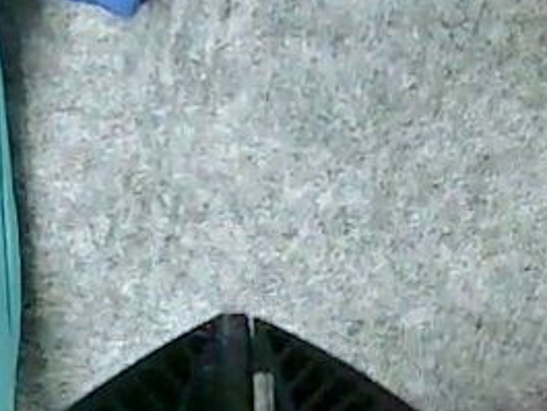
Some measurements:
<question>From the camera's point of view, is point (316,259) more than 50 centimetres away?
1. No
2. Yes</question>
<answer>1.</answer>
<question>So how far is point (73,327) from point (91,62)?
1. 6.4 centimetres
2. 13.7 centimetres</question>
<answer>1.</answer>
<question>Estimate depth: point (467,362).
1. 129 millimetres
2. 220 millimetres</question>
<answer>2.</answer>
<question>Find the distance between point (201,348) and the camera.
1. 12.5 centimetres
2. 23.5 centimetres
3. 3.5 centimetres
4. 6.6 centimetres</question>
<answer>1.</answer>
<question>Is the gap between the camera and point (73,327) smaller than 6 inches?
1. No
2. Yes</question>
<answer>1.</answer>
